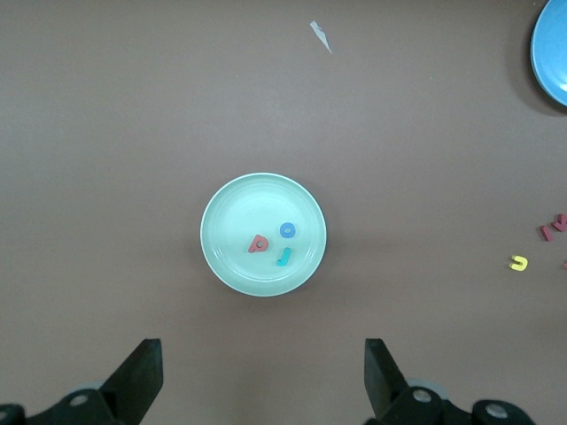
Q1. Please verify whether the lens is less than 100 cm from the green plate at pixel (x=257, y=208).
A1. Yes.

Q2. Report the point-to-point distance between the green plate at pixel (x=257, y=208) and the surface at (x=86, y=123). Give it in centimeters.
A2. 30.2 cm.

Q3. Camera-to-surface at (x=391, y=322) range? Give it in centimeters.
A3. 58.6 cm.

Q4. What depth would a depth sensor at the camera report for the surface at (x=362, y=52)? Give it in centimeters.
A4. 52.6 cm.

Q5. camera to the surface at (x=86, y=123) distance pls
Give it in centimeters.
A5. 54.0 cm.

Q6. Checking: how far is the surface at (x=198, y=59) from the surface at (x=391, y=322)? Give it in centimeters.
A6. 53.2 cm.

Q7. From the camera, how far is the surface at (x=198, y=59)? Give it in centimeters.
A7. 52.7 cm.

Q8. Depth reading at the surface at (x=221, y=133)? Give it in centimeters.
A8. 54.3 cm.

